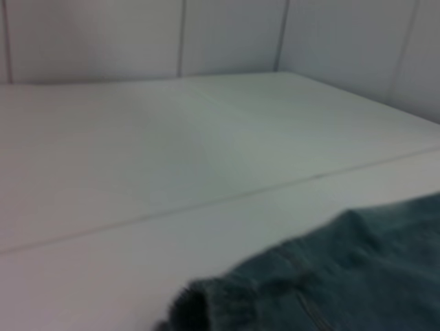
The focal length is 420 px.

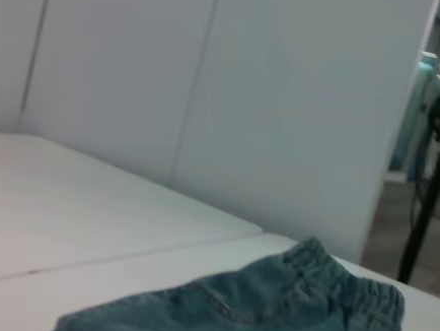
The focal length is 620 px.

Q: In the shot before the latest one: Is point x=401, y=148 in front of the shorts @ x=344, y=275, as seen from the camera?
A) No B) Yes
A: A
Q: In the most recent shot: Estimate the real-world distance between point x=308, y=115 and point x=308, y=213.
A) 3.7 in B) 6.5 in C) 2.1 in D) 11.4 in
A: B
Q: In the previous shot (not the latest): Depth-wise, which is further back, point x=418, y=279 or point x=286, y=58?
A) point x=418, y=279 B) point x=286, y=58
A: B
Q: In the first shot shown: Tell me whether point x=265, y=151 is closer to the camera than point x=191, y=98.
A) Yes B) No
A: A
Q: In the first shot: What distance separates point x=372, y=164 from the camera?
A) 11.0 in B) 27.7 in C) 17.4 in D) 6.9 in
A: B
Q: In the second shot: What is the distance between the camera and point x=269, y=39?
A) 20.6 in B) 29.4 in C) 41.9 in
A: C
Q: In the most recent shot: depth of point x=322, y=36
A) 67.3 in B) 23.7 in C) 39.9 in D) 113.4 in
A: C
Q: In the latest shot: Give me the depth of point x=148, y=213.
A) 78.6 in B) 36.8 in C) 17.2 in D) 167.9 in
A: B
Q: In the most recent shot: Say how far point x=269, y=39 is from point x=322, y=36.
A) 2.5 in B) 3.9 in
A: B
